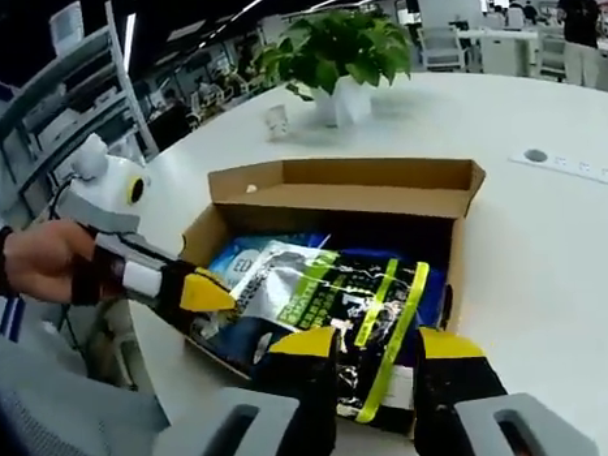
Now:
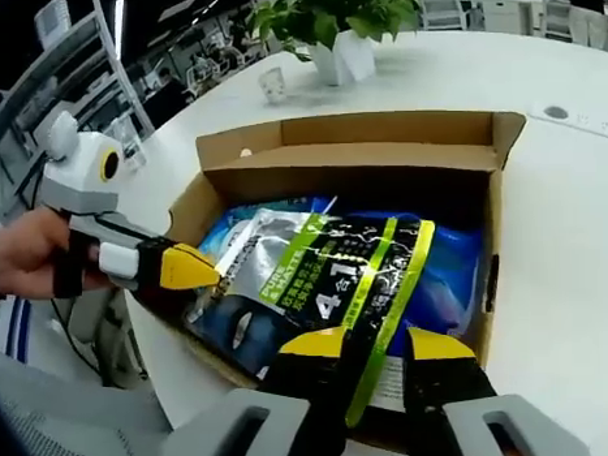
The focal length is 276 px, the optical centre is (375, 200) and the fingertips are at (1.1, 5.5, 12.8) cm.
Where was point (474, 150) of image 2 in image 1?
[450, 195]
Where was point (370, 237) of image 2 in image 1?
[375, 274]
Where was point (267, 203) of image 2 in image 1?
[272, 236]
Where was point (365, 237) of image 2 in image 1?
[370, 273]
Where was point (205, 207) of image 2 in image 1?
[214, 235]
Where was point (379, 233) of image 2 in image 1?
[382, 271]
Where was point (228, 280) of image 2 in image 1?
[242, 303]
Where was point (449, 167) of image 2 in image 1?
[422, 214]
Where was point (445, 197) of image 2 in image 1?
[420, 238]
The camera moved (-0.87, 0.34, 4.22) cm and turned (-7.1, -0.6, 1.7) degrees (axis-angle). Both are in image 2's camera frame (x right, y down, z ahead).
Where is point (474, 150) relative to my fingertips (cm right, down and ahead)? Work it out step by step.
Same point in image 1: (450, 195)
Lens distortion: too large to triangulate
Depth ≈ 24.4 cm
Right of the camera ≈ 9.3 cm
Down from the camera ≈ -4.7 cm
From the fingertips = (right, down, depth) - fingertips = (9.3, -4.7, 24.4) - (1.1, 5.5, 12.8) = (8.2, -10.2, 11.6) cm
Between the fingers? no
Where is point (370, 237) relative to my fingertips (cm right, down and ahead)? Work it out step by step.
Same point in image 1: (375, 274)
Lens distortion: small
With the camera's turn undone = (375, 274) rotated by (7.1, 0.6, -1.7) degrees = (379, 238)
Disparity in x = 379 - 370 = 9 px, too small to triangulate
Depth ≈ 16.4 cm
Right of the camera = (x - centre x) * depth / focal length = (370 - 375) * 16.4 / 276 = -0.3 cm
Down from the camera = (y - centre y) * depth / focal length = (237 - 200) * 16.4 / 276 = 2.2 cm
From the fingertips = (right, down, depth) - fingertips = (-0.3, 2.2, 16.4) - (1.1, 5.5, 12.8) = (-1.4, -3.3, 3.6) cm
Between the fingers? no
